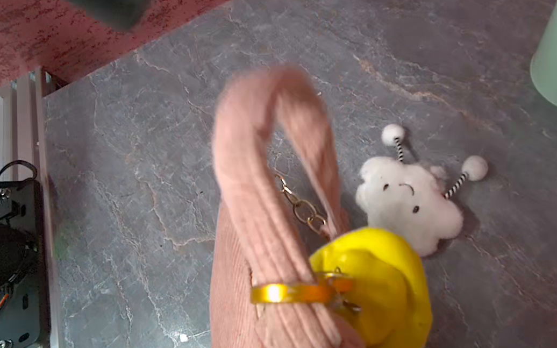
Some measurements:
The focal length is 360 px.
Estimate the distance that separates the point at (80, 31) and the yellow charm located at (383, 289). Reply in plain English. Close to 61.3 cm.
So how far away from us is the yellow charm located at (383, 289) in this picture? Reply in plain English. Close to 13.8 cm.
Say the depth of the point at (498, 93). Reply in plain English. Somewhere near 36.2 cm.
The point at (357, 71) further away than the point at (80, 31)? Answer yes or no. no
